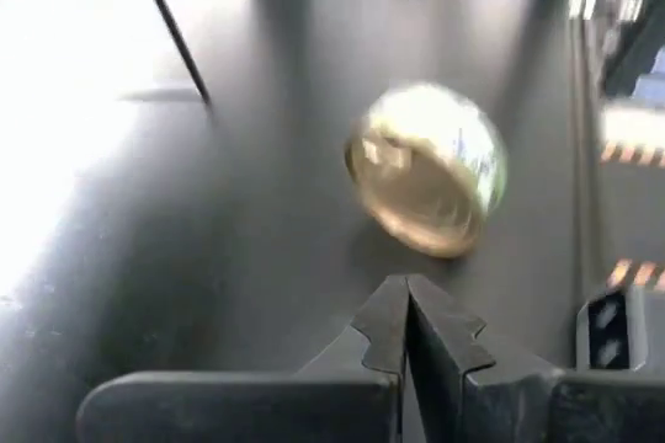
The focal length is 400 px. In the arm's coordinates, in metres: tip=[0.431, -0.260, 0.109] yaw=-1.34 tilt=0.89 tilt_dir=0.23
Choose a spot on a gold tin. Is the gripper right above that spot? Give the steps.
Gold tin: at (416, 123)
Spot straight below the gripper: (393, 378)
Gap right in the picture ≈ 0.010 m
Gap up in the picture ≈ 0.091 m
Picture right, in the arm's axes = (cos(yaw), sin(yaw)) = (cos(-1.34), sin(-1.34)) = (0.229, -0.973)
Picture up, in the arm's axes = (-sin(yaw), cos(yaw)) = (0.973, 0.229)
Move = gap right × picture right + gap up × picture up = 0.010 × (0.229, -0.973) + 0.091 × (0.973, 0.229) = (0.091, 0.011) m
New position = tip + move = (0.431, -0.260) + (0.091, 0.011) = (0.522, -0.249) m
Length of the move = √(0.091² + 0.011²) = 0.092 m
Lined up (within 0.02 m)? 0.092 ≥ 0.02, so no
